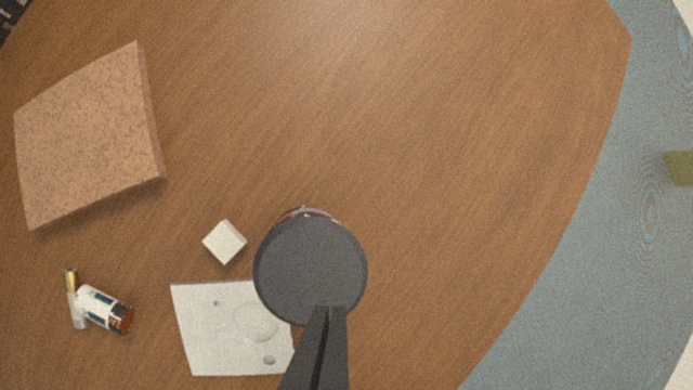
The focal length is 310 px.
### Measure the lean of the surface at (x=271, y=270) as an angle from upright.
90 degrees

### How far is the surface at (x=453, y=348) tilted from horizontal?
0 degrees

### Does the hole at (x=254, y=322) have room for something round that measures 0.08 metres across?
No

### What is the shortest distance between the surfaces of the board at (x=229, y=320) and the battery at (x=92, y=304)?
0.05 metres

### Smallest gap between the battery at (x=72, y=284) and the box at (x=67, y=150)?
0.05 metres

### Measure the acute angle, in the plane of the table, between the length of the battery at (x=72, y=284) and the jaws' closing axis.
88 degrees

